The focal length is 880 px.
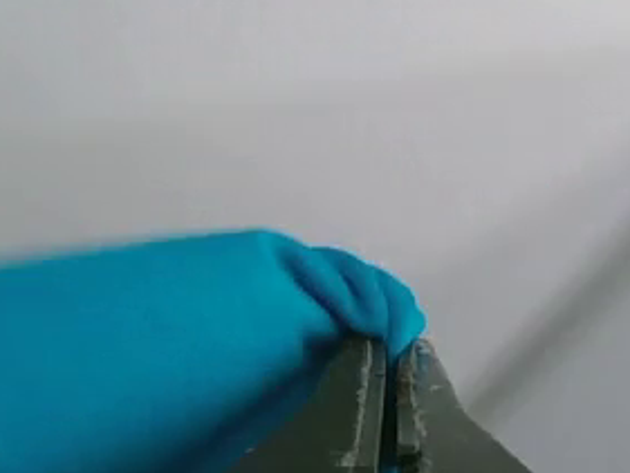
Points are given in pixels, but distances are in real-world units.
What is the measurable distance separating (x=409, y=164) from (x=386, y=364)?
71.0cm

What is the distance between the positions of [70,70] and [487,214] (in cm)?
45.1

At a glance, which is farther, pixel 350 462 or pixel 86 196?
pixel 86 196

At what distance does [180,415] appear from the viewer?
0.440 feet

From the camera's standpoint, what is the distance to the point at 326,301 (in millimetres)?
141

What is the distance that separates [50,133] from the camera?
0.680m

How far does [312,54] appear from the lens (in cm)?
70.5

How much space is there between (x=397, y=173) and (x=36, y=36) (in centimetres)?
34.6

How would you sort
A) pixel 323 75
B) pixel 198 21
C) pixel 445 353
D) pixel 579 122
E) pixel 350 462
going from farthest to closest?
pixel 445 353 > pixel 579 122 > pixel 323 75 > pixel 198 21 > pixel 350 462

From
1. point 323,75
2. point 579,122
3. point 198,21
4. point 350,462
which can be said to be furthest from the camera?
point 579,122

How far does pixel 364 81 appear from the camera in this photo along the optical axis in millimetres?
741

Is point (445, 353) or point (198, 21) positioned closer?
point (198, 21)

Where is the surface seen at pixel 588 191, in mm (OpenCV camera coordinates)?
(303, -49, 942)

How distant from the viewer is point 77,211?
738mm

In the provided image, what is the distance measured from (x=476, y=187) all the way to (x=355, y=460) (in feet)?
2.649

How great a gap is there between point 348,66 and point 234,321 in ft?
1.992

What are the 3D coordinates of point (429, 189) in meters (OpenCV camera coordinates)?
(0.114, -0.046, 0.855)

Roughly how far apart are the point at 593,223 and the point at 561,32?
0.286 m

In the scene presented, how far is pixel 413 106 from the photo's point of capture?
77.6 cm

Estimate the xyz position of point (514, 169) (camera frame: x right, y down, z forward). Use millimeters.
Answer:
(204, -68, 877)

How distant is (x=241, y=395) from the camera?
135 millimetres

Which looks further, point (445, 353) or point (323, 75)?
point (445, 353)

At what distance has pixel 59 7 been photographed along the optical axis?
2.021ft
